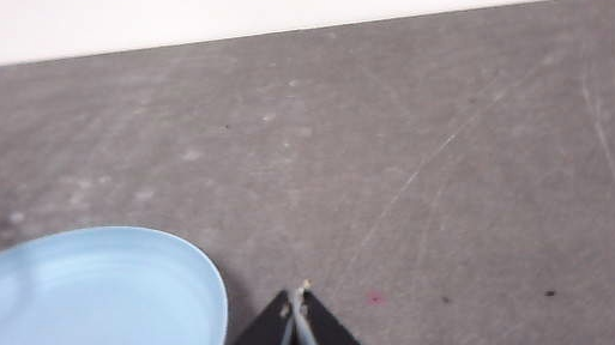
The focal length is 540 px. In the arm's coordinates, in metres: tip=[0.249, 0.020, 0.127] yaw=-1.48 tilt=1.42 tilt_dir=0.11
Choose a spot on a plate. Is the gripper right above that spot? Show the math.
Plate: pixel (58, 332)
Spot straight below the gripper: below the image
Gap right in the image ~ -0.152 m
Gap up in the image ~ 0.130 m
Image right, in the arm's axes = (cos(yaw), sin(yaw)) = (cos(-1.48), sin(-1.48)) = (0.091, -0.996)
Image up, in the arm's axes = (-sin(yaw), cos(yaw)) = (0.996, 0.091)
Move = gap right * image right + gap up * image up = -0.152 * (0.091, -0.996) + 0.130 * (0.996, 0.091) = (0.116, 0.163) m
New position = tip + move = (0.249, 0.020) + (0.116, 0.163) = (0.365, 0.183) m
Length of the move = sqrt(0.116**2 + 0.163**2) = 0.200 m
Lined up (within 0.02 m)? 0.200 >= 0.02, so no
